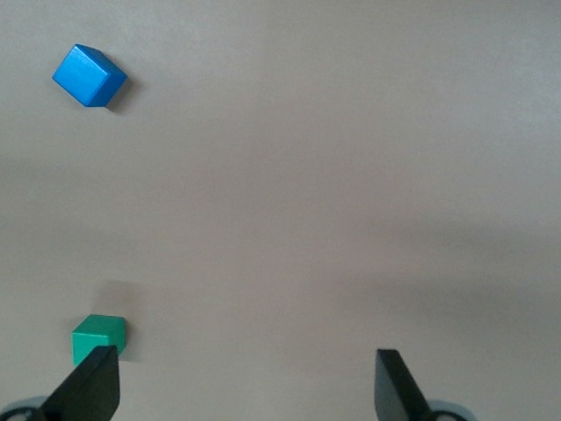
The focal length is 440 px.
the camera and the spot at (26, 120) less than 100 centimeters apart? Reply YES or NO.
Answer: YES
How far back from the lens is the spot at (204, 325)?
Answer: 59.6 centimeters
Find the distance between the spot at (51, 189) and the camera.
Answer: 56.1 centimeters
